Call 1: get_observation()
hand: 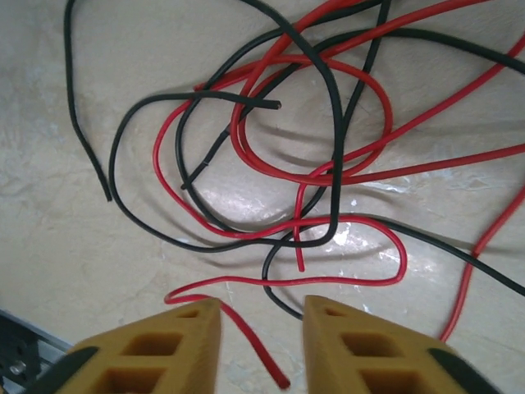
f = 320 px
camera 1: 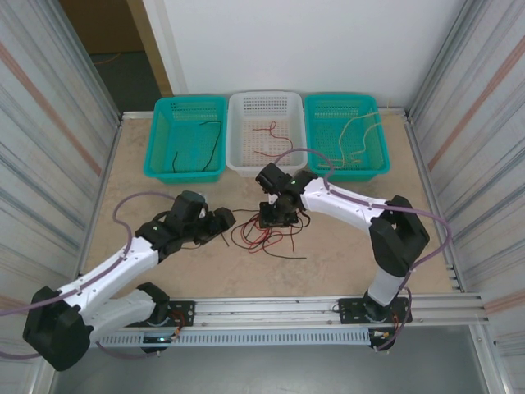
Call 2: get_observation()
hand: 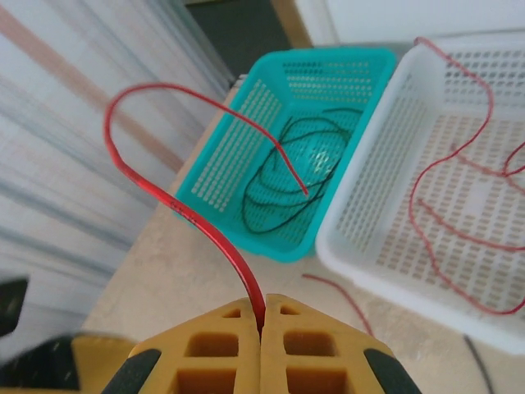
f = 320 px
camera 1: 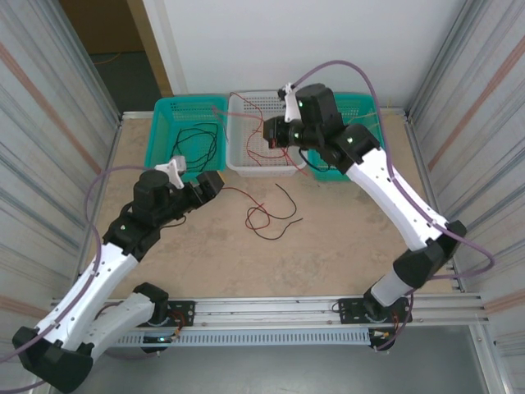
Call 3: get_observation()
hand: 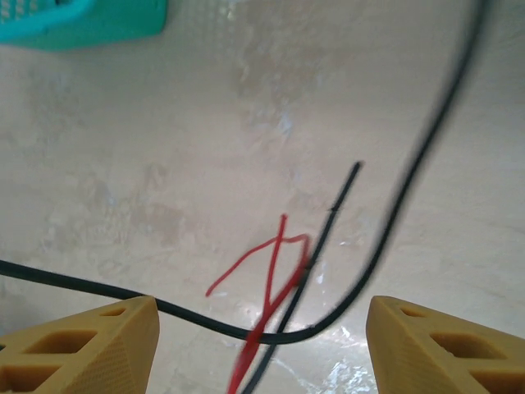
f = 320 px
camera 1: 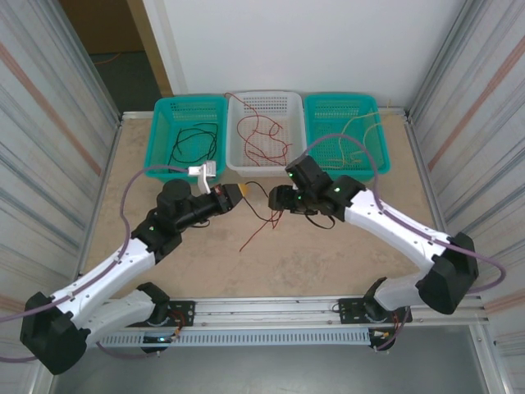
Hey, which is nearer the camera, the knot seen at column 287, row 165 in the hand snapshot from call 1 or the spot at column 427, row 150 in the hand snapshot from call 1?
spot at column 427, row 150 in the hand snapshot from call 1
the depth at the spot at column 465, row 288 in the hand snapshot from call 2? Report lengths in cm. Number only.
37.3
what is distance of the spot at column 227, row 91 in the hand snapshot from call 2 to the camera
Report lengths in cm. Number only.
85.2
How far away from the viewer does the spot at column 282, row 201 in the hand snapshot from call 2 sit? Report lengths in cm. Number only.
55.6
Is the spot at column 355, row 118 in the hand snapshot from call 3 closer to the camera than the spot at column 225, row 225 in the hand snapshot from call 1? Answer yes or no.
no
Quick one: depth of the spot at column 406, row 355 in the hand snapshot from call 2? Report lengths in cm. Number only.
37.5
